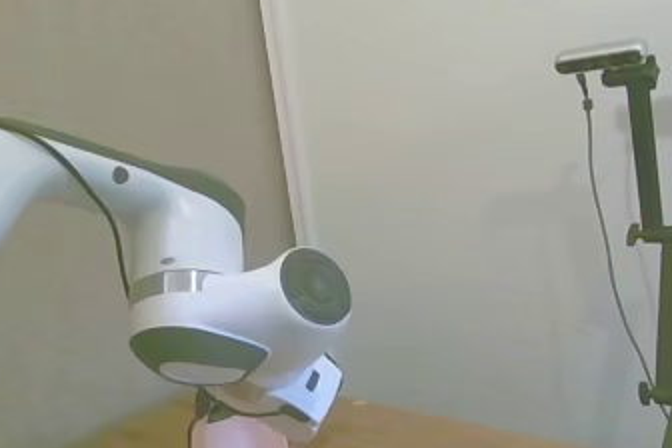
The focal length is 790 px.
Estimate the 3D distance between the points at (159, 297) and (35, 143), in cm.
14.5
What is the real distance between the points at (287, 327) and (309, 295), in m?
0.031
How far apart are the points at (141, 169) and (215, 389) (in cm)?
26.5
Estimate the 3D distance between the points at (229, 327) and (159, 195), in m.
0.126
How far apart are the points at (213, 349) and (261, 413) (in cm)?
20.8
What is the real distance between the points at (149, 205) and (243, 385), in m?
0.185
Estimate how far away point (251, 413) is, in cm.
81.7
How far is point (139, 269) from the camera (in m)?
0.642
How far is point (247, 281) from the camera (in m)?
0.623
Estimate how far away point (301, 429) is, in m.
0.801
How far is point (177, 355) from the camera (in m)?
0.612
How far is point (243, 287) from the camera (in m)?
0.621
